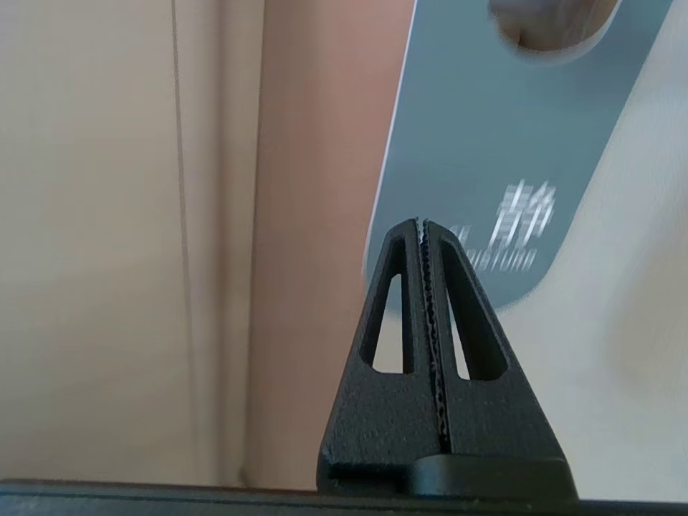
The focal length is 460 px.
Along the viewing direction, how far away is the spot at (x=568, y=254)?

8.4 inches

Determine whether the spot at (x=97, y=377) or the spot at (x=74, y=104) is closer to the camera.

The spot at (x=74, y=104)

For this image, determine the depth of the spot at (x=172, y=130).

15.2 inches

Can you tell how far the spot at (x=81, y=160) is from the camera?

14.3 inches

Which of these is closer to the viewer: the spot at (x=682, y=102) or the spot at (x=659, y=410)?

The spot at (x=682, y=102)

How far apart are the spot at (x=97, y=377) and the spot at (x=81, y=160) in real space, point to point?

10.0 inches

